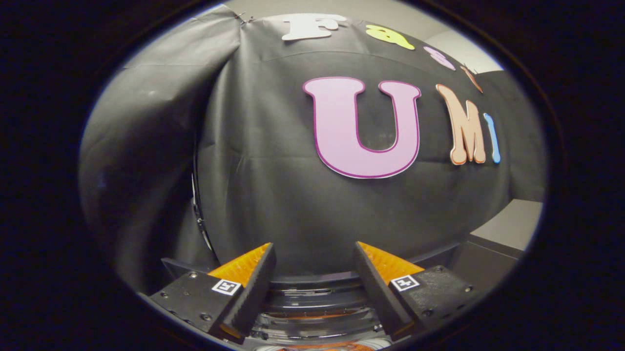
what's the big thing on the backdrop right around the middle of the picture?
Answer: a purple letter u
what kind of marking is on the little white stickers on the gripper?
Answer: black and white square tag pattern
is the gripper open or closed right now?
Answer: the gripper is open.
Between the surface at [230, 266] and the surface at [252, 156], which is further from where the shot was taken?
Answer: the surface at [252, 156]
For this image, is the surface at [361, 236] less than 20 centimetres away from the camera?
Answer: no
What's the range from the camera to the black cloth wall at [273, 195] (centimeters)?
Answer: 35.1 centimetres
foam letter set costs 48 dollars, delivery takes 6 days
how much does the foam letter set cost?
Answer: it costs 48 dollars.
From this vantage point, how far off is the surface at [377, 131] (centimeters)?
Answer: 34.5 centimetres
